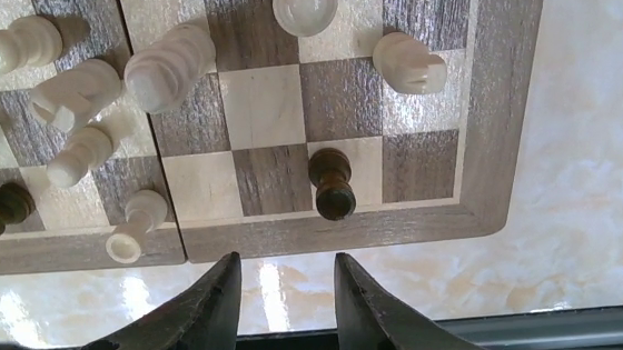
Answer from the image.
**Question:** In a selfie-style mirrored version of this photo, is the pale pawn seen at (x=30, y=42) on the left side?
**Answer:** No.

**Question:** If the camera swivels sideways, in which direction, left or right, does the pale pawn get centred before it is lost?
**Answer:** Left.

